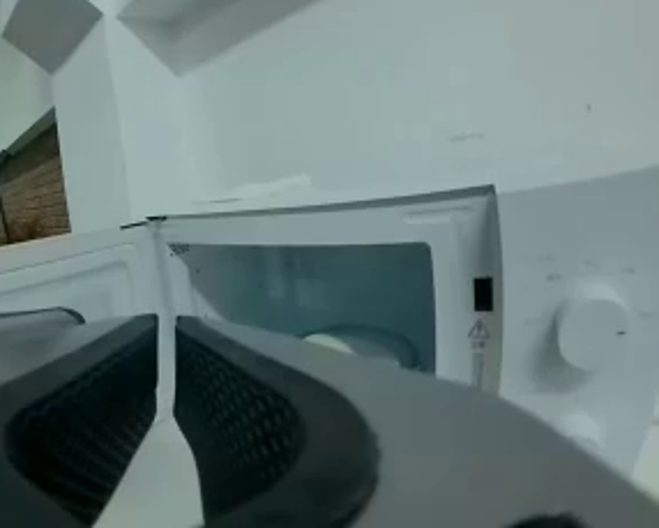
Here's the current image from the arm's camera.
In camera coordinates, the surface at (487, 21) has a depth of 45.2 centimetres.
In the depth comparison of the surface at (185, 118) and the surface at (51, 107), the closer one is the surface at (185, 118).
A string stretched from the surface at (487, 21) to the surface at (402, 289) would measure 39.7 centimetres.
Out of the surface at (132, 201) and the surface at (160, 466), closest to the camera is the surface at (160, 466).
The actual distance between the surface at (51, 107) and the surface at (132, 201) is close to 73.9 centimetres.
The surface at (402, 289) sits 54.7 centimetres from the camera.
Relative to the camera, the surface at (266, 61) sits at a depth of 61.4 centimetres.
